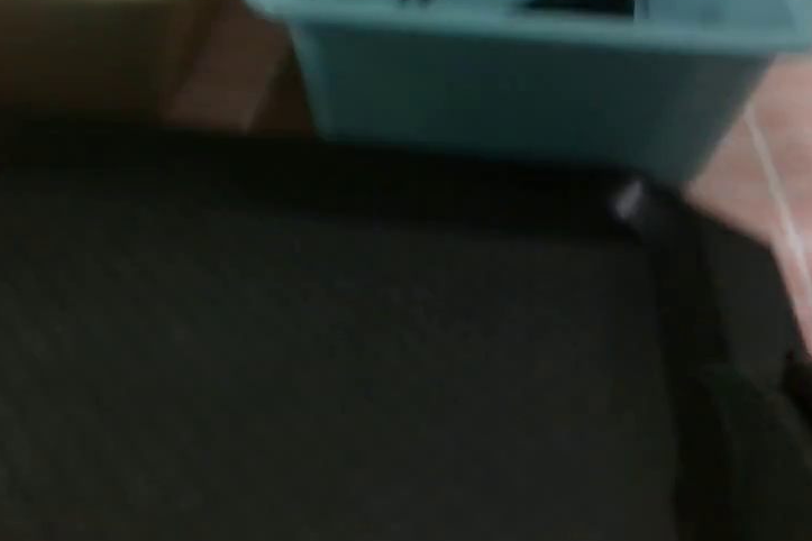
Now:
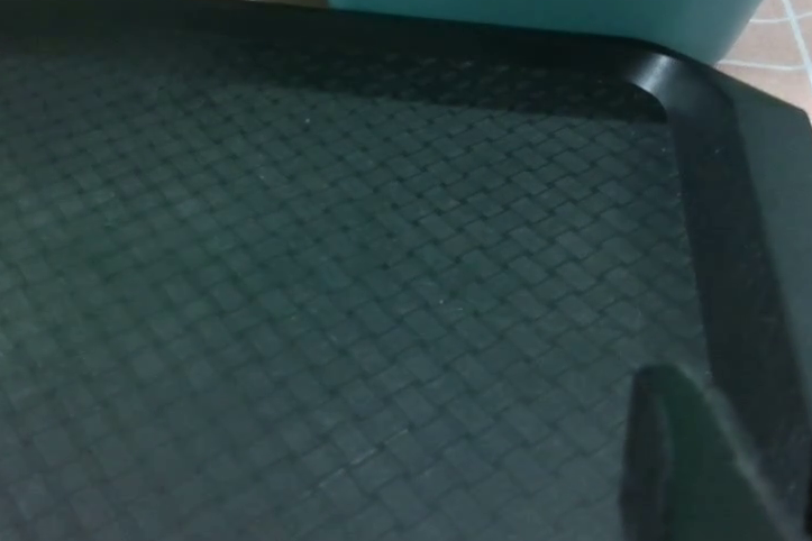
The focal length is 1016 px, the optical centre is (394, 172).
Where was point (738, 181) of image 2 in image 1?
[708, 305]
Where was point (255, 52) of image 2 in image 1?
[247, 179]
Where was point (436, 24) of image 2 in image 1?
[420, 152]
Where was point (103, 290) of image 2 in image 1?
[98, 417]
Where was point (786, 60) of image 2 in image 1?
[754, 184]
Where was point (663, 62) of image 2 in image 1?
[636, 188]
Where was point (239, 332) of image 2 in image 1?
[229, 459]
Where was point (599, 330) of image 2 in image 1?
[578, 453]
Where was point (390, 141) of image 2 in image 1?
[376, 267]
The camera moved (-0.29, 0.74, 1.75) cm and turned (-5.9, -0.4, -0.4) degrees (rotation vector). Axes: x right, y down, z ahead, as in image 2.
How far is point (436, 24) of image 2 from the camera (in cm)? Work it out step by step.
In image 1: (420, 152)
Lens distortion: small
Without the rotation = (420, 152) rotated by (5.9, 0.4, 0.4) degrees = (428, 47)
Disparity in y = 47 - 24 = 23 px
Pixels from centre = 47 - 172 = -125 px
Depth = (focal length * move down - pixels from centre * move ahead) / disparity = (1016 * 0.74 - (-125) * 1.75) / 23 = (751.84 - (-218.75)) / 23 = 970.59 / 23 = 42.2 cm
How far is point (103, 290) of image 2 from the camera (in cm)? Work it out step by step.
In image 1: (98, 417)
Lens distortion: small
Without the rotation = (98, 417) rotated by (5.9, 0.4, 0.4) degrees = (110, 306)
Disparity in y = 306 - 290 = 16 px
Pixels from centre = 306 - 172 = 134 px
Depth = (focal length * move down - pixels from centre * move ahead) / disparity = (1016 * 0.74 - 134 * 1.75) / 16 = (751.84 - 234.5) / 16 = 517.34 / 16 = 32.3 cm
